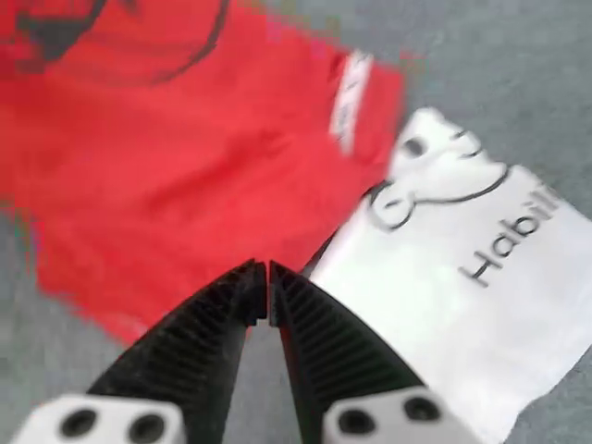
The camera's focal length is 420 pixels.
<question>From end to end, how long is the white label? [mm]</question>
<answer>48 millimeters</answer>
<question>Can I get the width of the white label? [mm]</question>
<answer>13 millimeters</answer>
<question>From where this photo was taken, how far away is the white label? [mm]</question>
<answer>223 millimeters</answer>
